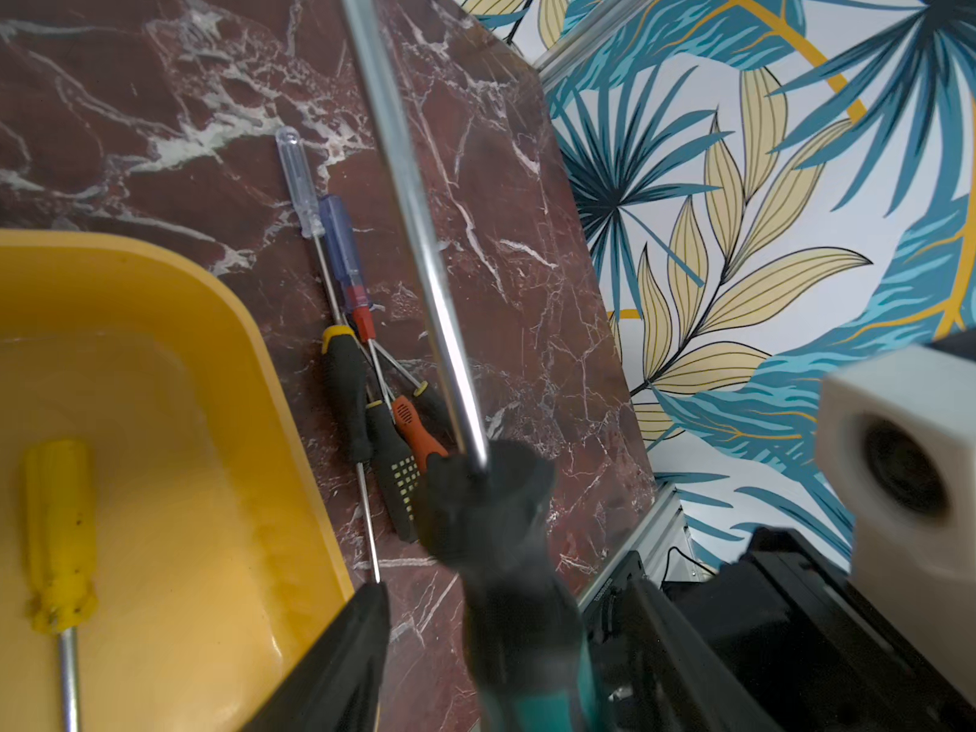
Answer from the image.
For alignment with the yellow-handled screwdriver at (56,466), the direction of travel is left.
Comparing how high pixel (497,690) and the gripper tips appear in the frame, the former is lower.
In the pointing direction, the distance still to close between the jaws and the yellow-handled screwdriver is 6.6 centimeters.
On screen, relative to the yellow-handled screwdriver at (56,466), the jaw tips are lower.
